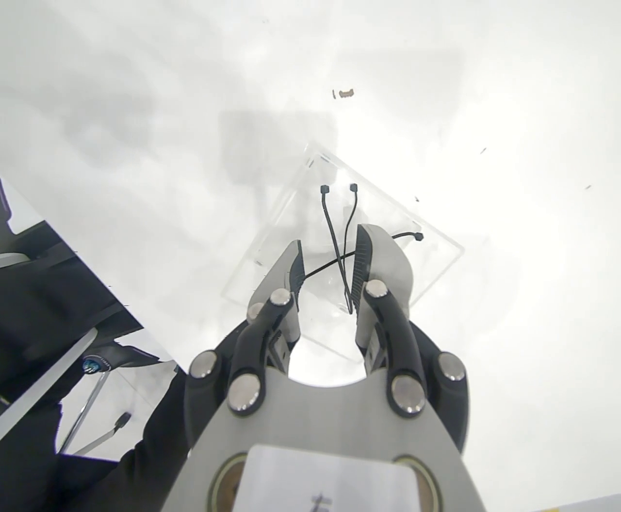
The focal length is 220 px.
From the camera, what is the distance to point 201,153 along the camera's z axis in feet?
0.434

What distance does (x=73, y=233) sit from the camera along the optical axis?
0.147 meters

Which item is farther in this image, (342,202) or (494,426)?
(494,426)

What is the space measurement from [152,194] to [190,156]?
0.123 ft

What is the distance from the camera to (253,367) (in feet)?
0.206

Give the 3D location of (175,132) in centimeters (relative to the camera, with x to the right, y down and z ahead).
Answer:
(-9.1, -6.4, 12.8)

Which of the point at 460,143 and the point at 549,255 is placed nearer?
the point at 460,143

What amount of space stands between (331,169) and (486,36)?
0.347 ft

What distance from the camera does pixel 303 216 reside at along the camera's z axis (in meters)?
0.146

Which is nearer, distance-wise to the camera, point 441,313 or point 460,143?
point 460,143

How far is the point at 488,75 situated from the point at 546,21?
0.036m

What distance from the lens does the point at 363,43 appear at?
11.5 cm

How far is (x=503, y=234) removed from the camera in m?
0.151

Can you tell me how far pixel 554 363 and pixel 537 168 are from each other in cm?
17.8

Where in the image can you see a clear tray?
(432, 255)

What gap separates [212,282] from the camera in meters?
0.162

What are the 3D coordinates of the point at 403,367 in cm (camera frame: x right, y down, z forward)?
(2.2, 3.7, 6.3)

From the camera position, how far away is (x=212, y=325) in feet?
0.574
